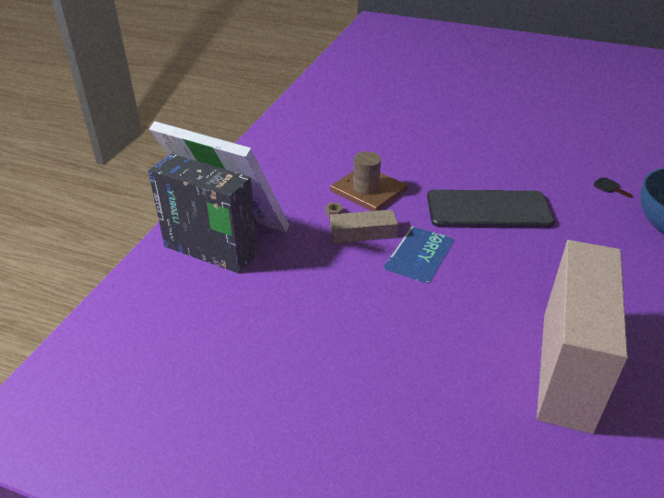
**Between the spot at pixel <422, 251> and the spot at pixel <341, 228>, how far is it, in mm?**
Approximately 96 mm.

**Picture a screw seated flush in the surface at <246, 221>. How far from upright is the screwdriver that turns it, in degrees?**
Approximately 90°.

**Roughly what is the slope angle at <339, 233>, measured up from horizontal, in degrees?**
Approximately 89°.

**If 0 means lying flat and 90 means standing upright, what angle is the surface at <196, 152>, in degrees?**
Approximately 65°.

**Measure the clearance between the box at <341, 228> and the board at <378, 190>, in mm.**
Approximately 23 mm.

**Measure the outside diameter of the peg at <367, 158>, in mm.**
Approximately 33 mm.

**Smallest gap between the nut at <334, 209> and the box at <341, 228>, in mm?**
Approximately 17 mm.

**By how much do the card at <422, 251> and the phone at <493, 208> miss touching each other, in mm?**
Approximately 12 mm.

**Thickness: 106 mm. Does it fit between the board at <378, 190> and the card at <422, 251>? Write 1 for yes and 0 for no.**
0

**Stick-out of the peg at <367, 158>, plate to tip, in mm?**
Approximately 43 mm.

